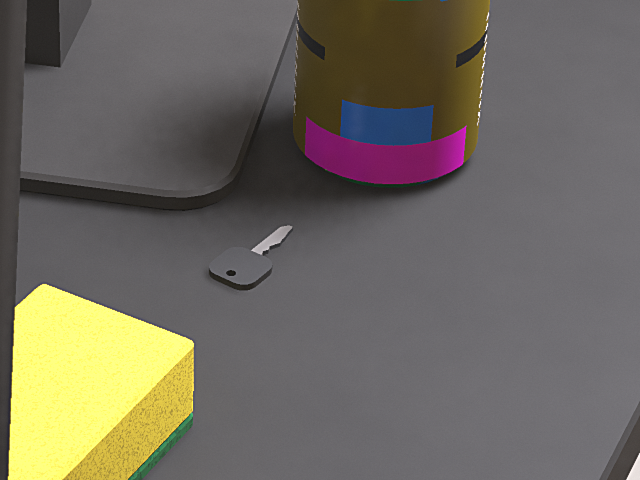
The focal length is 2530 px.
The camera's distance to pixel (561, 406) comes out to 93.8 cm.
The camera's distance to the key seen at (247, 262) comes out to 99.8 cm.
Between pixel (366, 162) and pixel (121, 456), the lens is nearest to pixel (121, 456).
